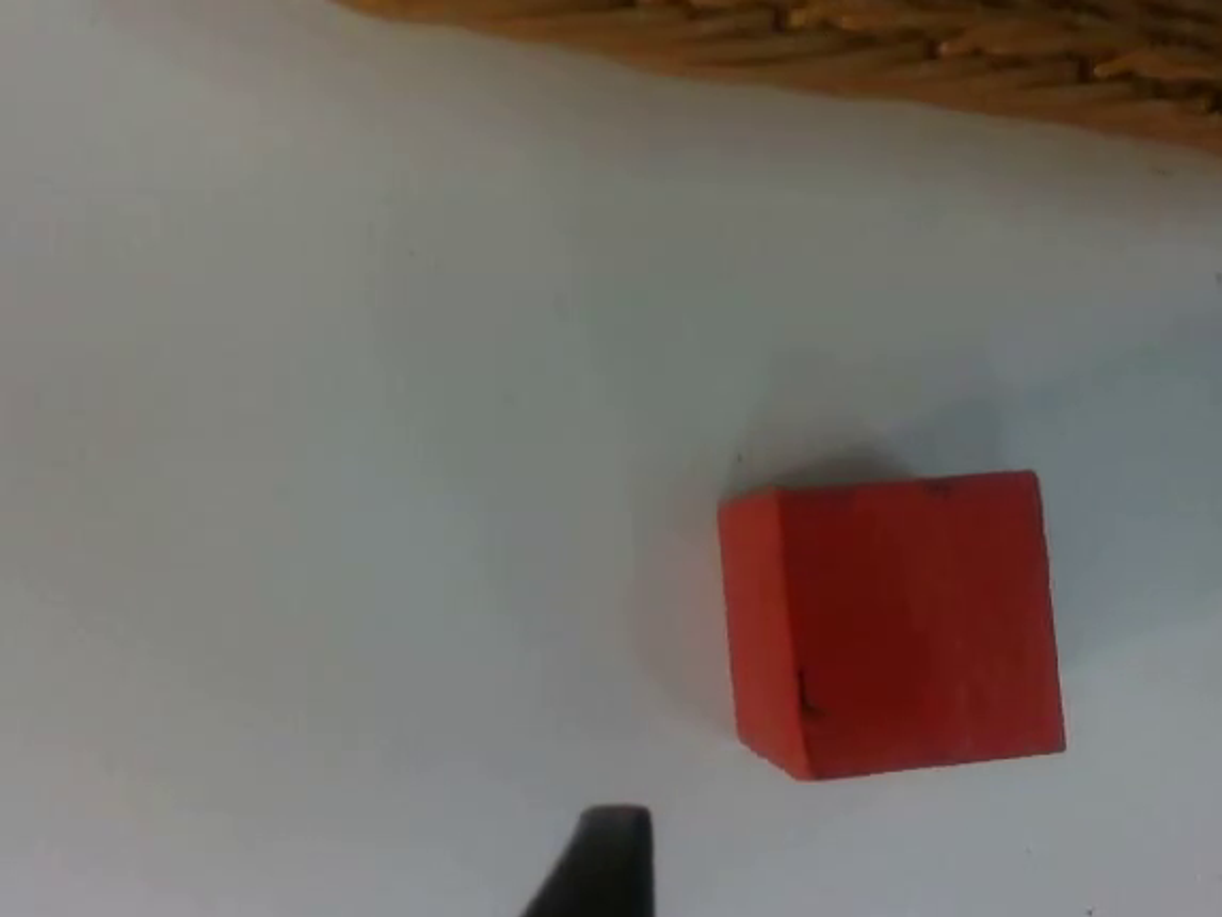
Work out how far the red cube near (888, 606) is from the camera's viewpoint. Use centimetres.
Estimated at 22.1 centimetres.
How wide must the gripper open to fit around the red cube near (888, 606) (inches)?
Close to 2.5 inches.
